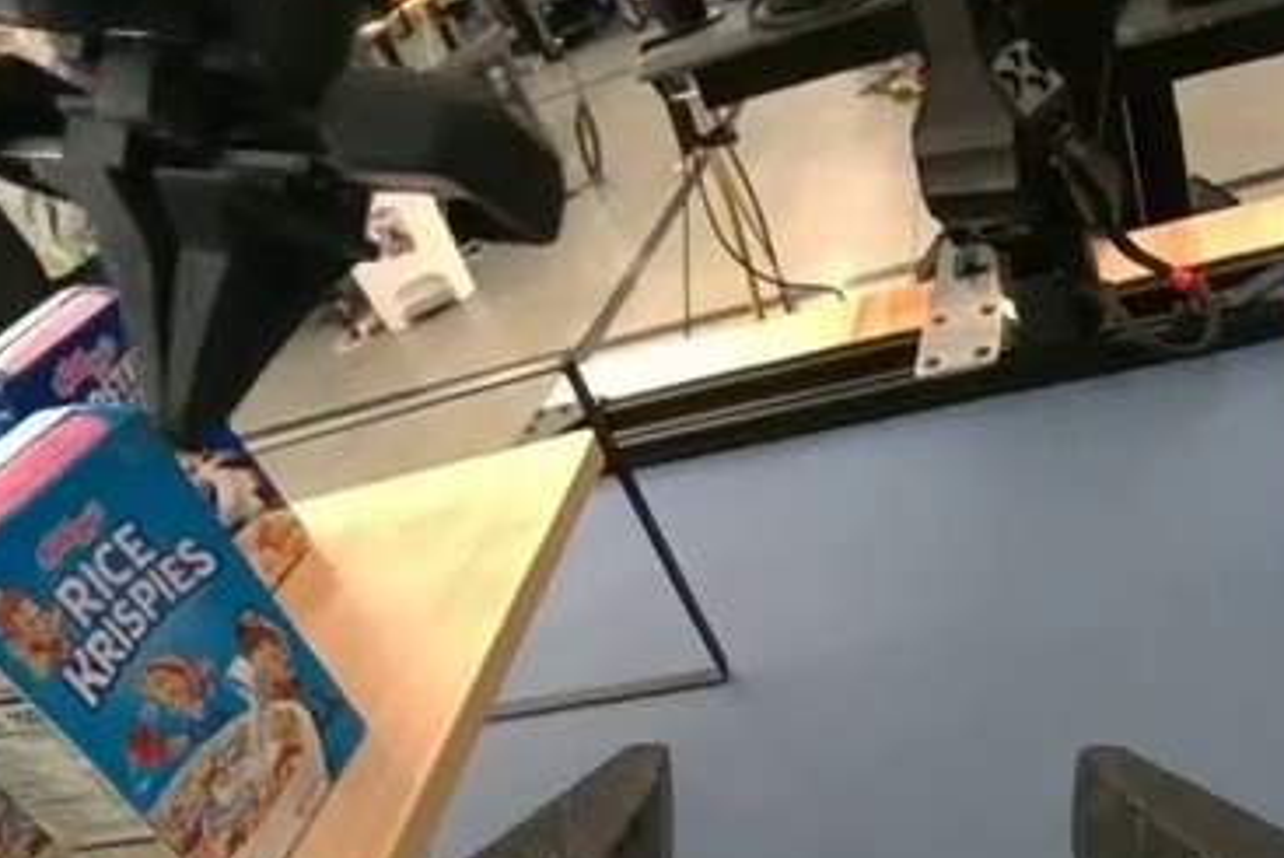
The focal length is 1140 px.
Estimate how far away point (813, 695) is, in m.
0.519
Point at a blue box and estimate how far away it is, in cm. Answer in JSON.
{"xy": [68, 607], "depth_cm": 26.7}
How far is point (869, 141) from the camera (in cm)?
357.7
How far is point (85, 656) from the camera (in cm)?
26.9
